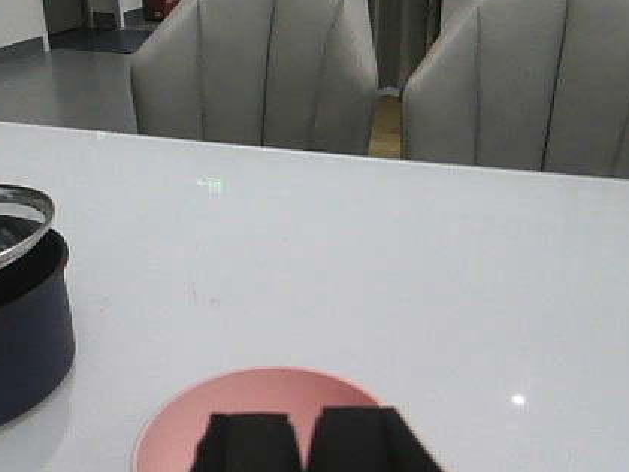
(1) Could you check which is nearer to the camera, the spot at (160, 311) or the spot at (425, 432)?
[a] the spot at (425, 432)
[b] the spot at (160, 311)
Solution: a
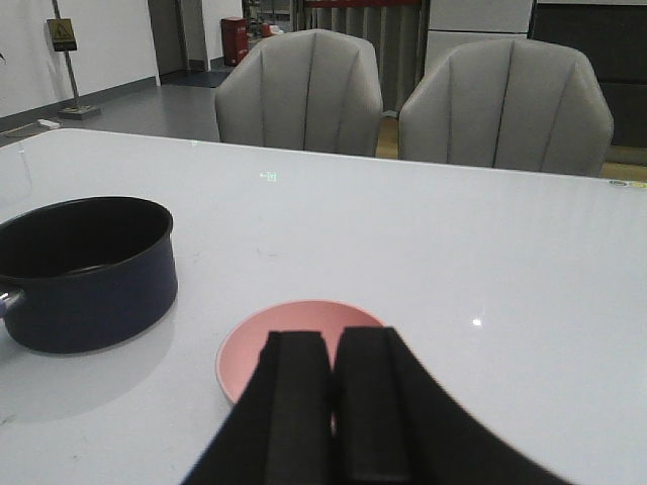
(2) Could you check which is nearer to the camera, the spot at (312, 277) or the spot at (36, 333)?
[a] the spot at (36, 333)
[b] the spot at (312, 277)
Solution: a
